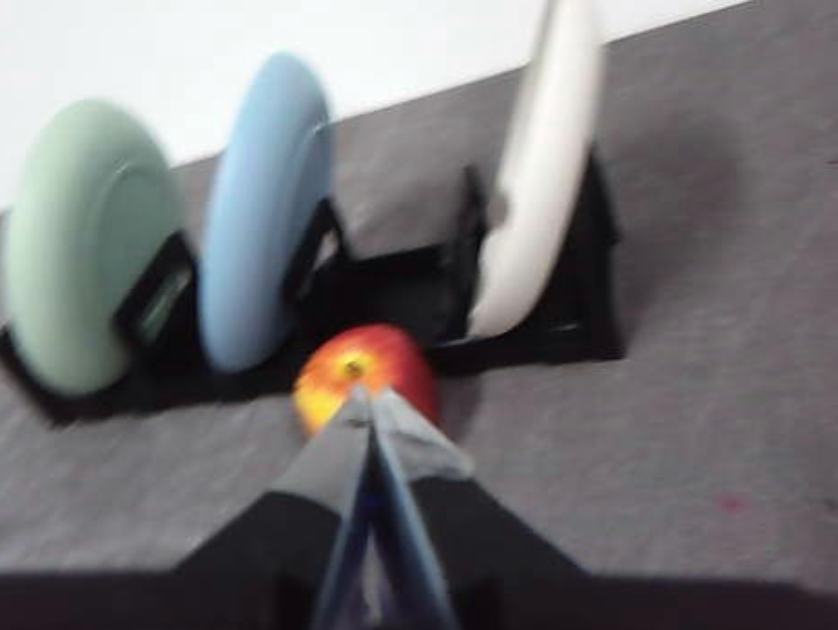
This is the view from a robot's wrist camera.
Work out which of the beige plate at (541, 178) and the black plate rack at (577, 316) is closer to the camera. the beige plate
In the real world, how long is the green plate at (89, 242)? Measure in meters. around 0.174 meters
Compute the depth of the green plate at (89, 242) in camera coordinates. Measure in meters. around 0.477 meters
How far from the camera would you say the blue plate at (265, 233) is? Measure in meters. around 0.418 meters
